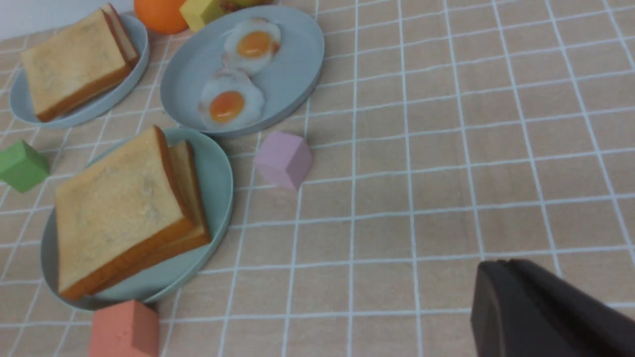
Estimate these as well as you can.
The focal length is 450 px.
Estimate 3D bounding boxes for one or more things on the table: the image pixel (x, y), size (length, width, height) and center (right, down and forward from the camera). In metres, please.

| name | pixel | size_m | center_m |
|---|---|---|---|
| purple block | [283, 159] | [0.039, 0.037, 0.034] | [-0.028, -0.012, 0.397] |

